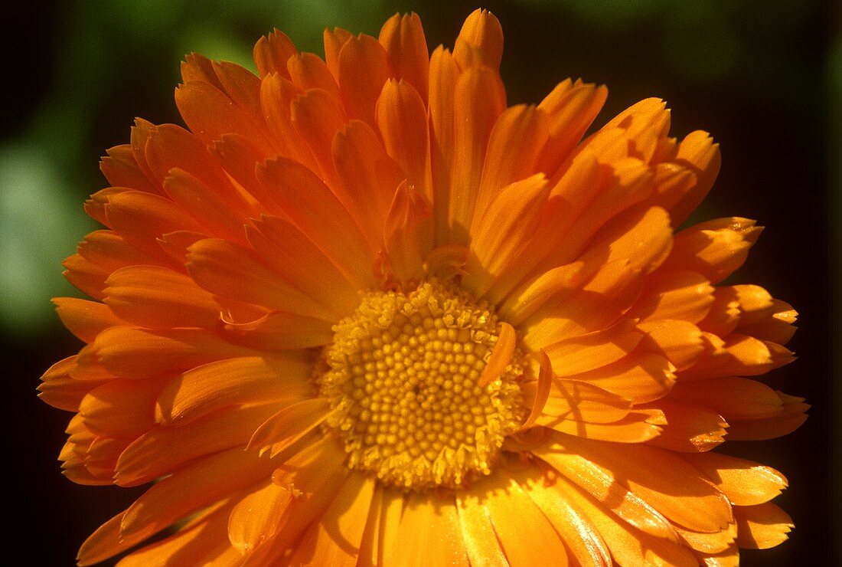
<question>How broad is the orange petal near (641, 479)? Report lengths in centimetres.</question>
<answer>0.4 cm, roughly.</answer>
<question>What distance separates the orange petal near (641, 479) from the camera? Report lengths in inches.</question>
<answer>Maybe 3.7 in.</answer>
